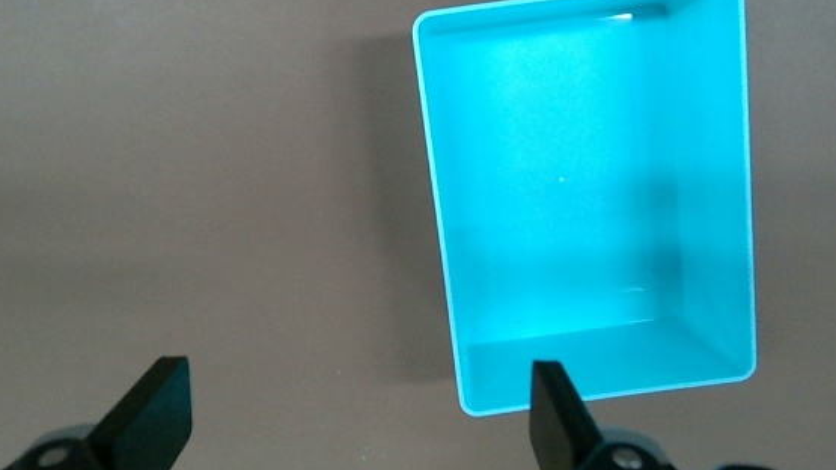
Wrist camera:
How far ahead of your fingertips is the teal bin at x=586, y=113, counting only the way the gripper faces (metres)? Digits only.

0.364

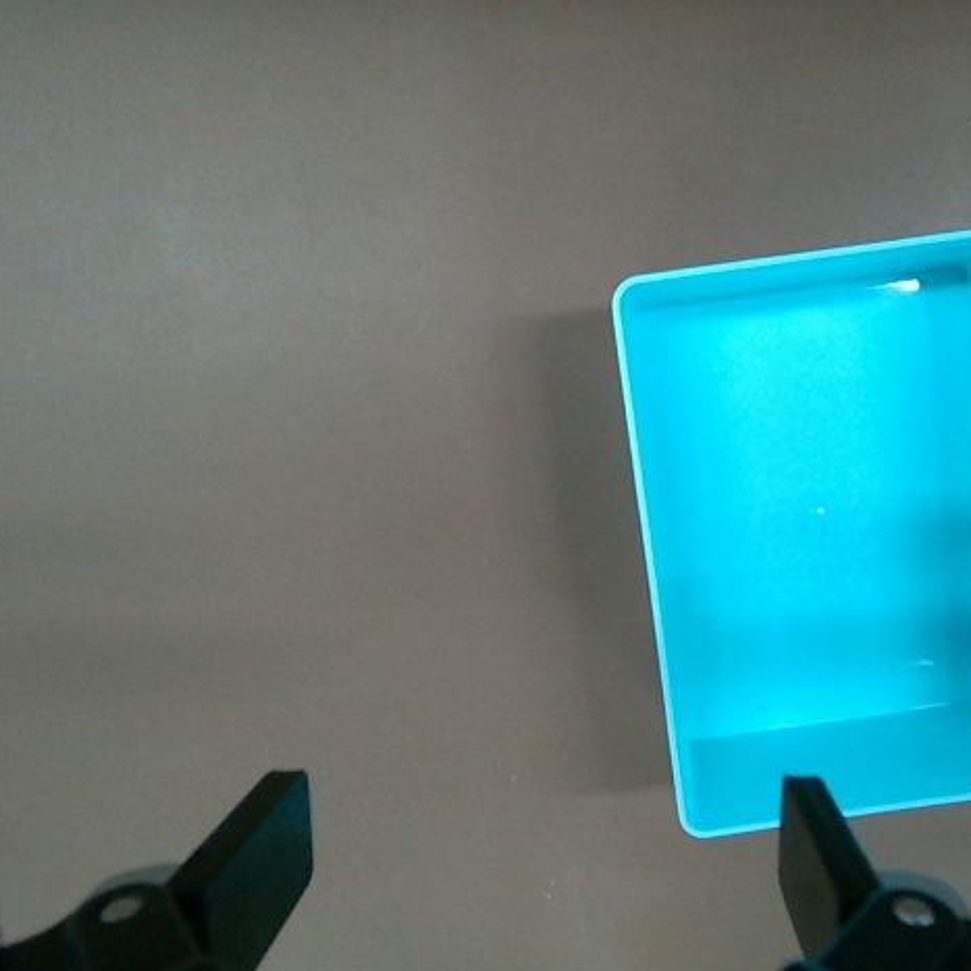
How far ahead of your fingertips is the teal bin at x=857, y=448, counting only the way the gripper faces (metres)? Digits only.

0.363

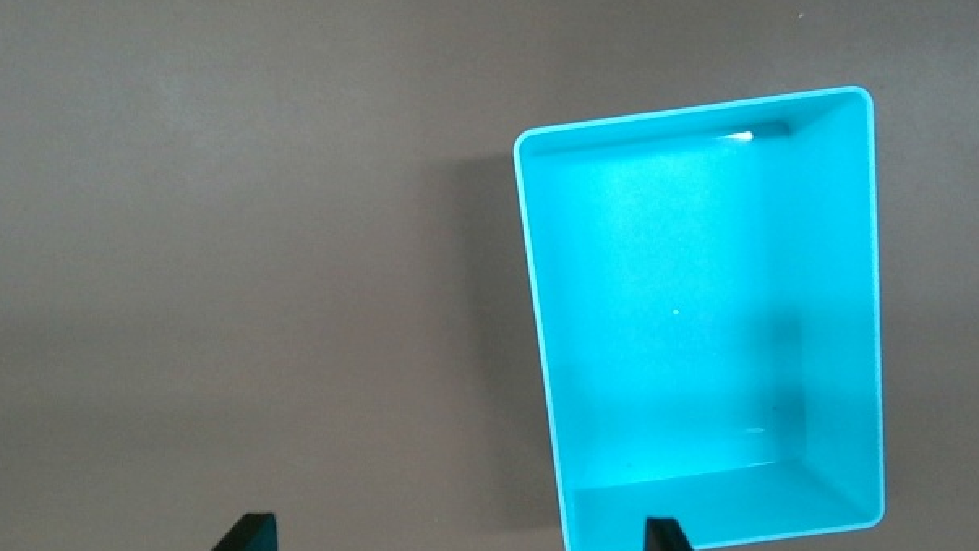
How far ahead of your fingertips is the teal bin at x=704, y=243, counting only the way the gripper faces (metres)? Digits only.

0.363

